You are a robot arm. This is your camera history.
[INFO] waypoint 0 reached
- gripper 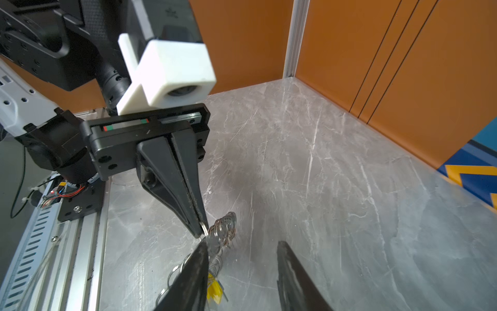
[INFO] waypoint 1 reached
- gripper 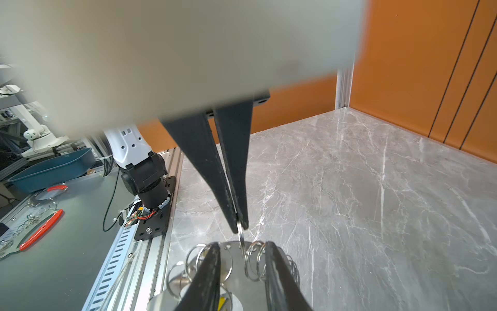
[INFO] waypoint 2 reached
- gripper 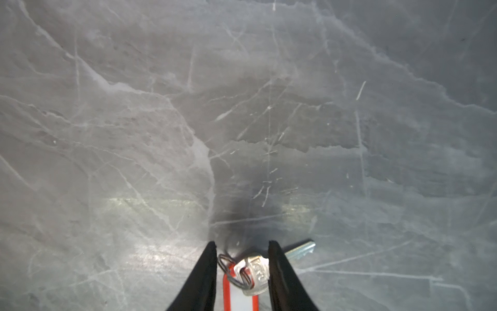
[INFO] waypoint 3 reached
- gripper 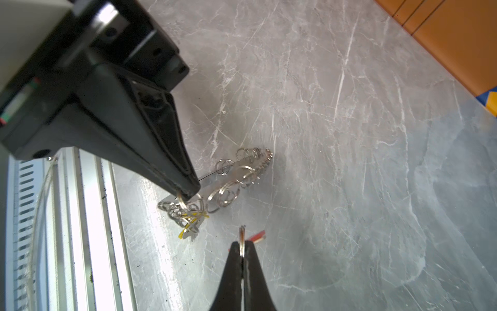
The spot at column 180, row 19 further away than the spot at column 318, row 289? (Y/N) Y
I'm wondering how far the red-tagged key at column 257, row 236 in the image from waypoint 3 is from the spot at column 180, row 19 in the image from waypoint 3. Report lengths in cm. 45.5cm
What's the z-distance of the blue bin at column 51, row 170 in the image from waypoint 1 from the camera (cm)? 64.3cm
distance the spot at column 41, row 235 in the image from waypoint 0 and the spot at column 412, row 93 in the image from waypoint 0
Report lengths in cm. 86.2cm
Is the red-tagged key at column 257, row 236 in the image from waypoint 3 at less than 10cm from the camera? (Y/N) N
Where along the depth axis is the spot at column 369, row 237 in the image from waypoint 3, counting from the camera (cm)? 25.7cm
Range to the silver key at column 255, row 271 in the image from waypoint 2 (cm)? 11.2cm
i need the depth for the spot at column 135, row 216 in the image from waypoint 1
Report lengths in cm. 43.7cm
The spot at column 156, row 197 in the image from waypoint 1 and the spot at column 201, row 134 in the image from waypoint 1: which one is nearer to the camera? the spot at column 201, row 134 in the image from waypoint 1
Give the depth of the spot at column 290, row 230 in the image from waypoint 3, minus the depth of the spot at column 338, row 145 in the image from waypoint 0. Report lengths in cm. -22.7cm
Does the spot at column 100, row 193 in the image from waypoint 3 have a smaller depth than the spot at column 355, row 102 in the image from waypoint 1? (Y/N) Y
